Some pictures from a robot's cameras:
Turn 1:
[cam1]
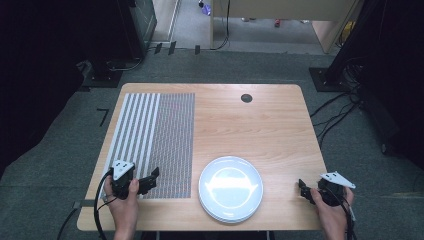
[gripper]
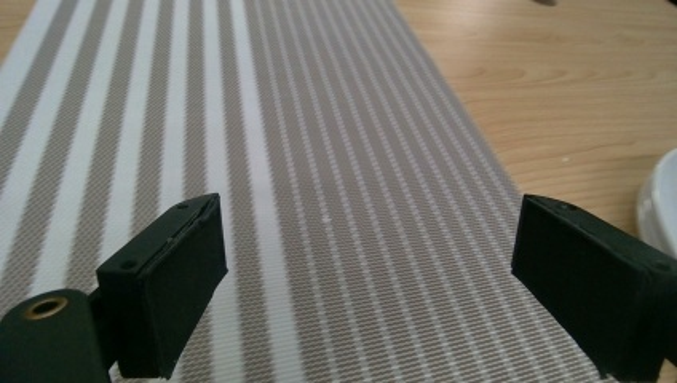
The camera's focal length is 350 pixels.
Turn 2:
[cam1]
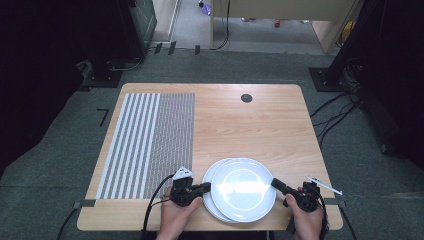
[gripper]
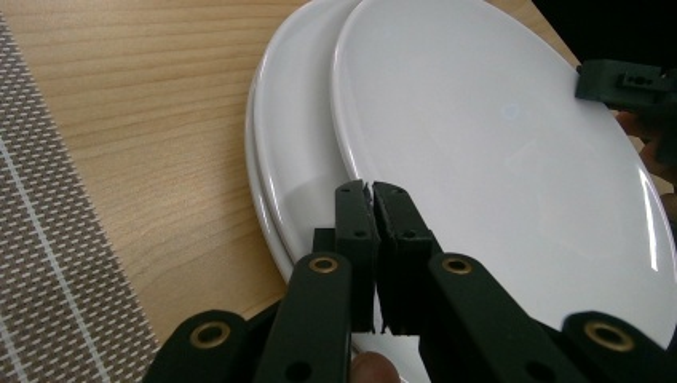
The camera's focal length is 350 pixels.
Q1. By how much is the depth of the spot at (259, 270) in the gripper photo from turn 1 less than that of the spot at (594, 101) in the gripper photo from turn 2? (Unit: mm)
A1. 55

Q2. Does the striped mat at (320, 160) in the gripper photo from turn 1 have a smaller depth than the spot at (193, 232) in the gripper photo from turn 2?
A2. no

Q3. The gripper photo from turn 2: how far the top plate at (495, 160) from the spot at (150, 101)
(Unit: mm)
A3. 163

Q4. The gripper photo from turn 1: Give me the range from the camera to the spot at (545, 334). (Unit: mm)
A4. 163

